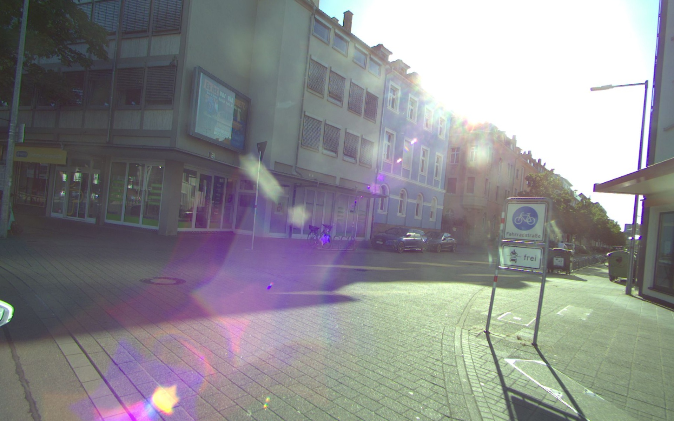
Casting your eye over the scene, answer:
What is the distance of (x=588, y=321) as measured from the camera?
705 cm

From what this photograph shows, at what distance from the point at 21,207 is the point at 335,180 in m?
16.5

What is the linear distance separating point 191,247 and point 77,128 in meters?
9.65

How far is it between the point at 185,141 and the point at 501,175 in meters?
41.7

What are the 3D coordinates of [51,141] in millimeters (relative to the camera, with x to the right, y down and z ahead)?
(-13981, -3667, 16839)

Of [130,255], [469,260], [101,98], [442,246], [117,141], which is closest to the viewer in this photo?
[130,255]

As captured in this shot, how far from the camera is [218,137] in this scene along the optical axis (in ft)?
52.3

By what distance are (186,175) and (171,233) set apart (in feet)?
21.2

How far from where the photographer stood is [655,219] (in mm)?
11090

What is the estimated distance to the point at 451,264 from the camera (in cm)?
1820

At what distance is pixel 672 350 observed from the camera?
5525 millimetres

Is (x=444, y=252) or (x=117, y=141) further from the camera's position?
(x=444, y=252)

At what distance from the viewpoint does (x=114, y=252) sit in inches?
364

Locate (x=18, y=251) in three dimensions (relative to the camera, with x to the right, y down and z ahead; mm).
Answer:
(-7303, 697, 7902)

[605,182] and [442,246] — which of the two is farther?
[442,246]

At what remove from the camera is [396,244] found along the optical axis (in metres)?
20.2

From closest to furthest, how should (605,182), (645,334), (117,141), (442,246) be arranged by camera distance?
(645,334)
(605,182)
(117,141)
(442,246)

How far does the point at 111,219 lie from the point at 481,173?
36.0 metres

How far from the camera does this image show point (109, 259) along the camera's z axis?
8227mm

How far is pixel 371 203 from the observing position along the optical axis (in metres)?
24.5

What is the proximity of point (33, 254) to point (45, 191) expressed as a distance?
1496 centimetres

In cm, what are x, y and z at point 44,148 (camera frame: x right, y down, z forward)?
(-1213, -284, 1430)
